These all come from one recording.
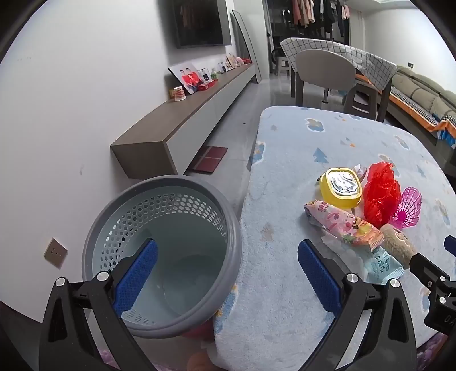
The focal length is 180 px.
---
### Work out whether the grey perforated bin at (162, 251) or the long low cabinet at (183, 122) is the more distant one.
The long low cabinet.

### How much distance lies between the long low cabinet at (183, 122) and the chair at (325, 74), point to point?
81.0 centimeters.

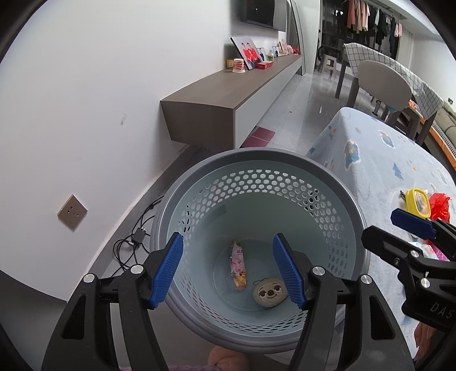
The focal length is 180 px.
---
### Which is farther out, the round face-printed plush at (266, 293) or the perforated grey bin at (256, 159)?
The round face-printed plush.

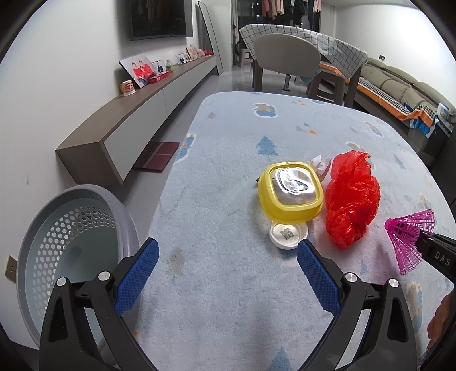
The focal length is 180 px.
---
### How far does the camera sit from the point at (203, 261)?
15.5 centimeters.

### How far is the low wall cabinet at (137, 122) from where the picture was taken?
62.2 centimeters.

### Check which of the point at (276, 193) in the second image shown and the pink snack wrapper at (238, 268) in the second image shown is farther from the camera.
The pink snack wrapper at (238, 268) in the second image shown.

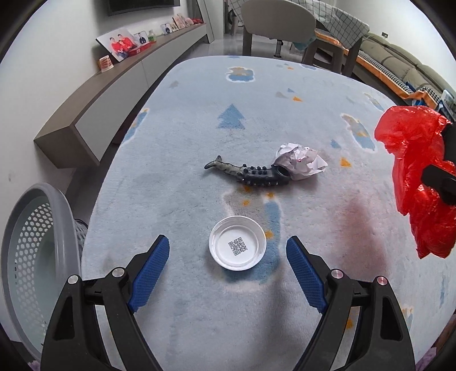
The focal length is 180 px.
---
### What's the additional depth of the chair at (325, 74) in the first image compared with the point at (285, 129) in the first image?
28.4 centimeters.

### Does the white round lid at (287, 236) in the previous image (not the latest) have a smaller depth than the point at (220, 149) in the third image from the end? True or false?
True.

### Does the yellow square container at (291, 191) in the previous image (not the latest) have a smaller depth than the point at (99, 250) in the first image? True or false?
True.

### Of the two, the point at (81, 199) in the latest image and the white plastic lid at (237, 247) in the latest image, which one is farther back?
The point at (81, 199) in the latest image.

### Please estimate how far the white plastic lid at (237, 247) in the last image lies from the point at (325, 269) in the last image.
6.8 centimeters.

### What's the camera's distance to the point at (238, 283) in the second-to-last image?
14.0 centimeters.

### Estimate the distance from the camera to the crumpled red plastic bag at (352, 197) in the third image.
14.4 centimeters.

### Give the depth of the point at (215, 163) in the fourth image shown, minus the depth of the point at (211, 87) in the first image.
-92.7 centimeters.

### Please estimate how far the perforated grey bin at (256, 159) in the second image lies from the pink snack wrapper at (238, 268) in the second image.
24.7 centimeters.

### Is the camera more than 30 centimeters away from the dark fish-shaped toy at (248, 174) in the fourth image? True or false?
False.

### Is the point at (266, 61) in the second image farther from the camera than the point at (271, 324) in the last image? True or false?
True.

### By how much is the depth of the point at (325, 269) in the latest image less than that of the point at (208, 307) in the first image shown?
7.7 centimeters.

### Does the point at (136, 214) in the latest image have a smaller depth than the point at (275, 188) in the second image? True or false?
True.

